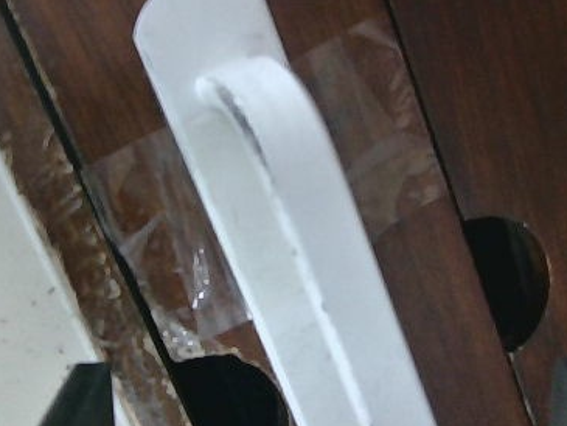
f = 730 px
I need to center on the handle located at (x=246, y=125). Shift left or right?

left

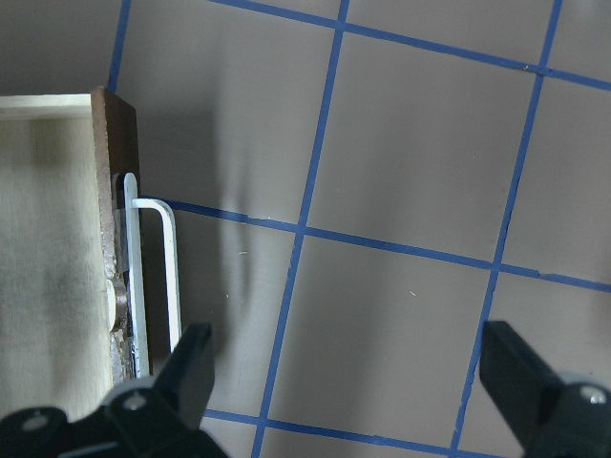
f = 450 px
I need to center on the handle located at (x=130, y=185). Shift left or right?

left

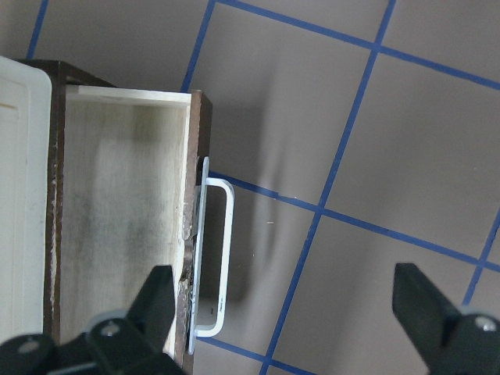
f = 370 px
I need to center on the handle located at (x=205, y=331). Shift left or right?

left

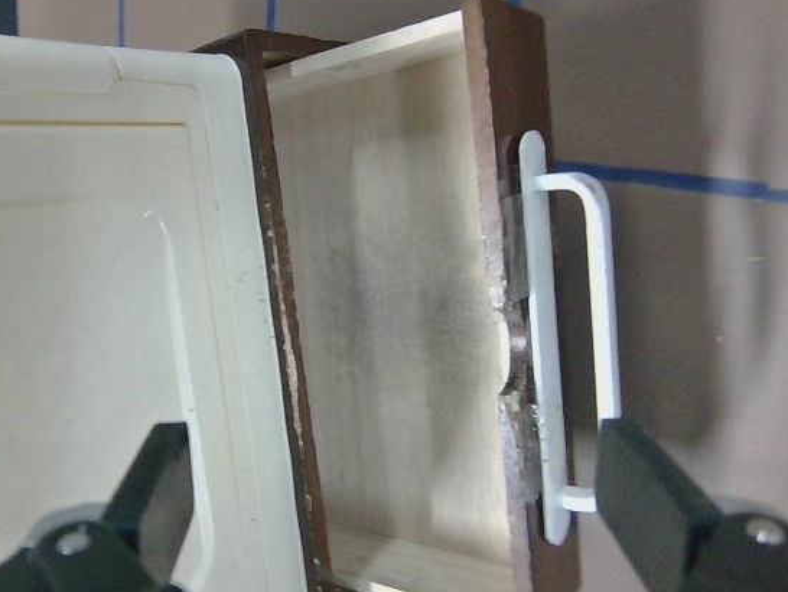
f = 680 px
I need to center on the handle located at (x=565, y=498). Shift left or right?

right

